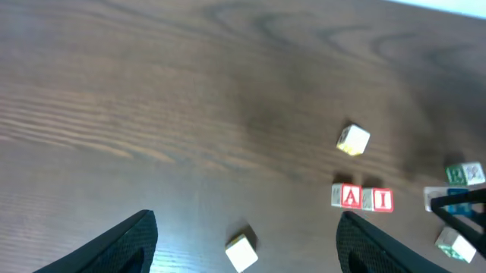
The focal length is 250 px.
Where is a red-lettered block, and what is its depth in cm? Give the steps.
Location: (346, 192)
Edges: (332, 194), (361, 197)
Span in pixels = √((361 - 332)² + (197 - 194)²) = 29 px
Real span ≈ 3.8 cm
Depth = focal length × real span / span in pixels = 250 × 3.8 / 29 = 32.8 cm
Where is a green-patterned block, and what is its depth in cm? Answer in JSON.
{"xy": [465, 174], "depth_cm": 35.4}
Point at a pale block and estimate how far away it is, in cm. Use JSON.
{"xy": [451, 242], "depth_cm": 33.6}
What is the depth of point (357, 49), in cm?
42.0
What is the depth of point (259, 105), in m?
0.38
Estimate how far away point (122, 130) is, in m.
0.35
